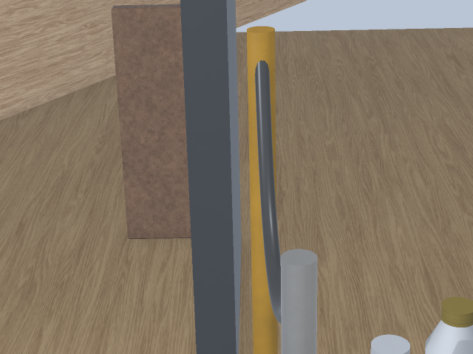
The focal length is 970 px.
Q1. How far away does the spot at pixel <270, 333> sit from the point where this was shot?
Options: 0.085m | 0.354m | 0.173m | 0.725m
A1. 0.725m

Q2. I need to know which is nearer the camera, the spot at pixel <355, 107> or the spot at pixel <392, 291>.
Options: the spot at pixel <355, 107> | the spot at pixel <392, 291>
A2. the spot at pixel <392, 291>

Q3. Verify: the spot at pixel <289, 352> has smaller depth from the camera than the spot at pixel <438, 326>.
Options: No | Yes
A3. Yes

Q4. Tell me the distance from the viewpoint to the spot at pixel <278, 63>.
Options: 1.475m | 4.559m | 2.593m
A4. 4.559m

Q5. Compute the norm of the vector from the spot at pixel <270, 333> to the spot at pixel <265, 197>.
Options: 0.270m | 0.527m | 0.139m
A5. 0.139m

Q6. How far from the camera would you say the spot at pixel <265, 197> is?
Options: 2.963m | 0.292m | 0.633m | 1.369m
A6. 0.633m

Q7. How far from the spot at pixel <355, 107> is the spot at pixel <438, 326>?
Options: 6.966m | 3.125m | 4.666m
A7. 3.125m

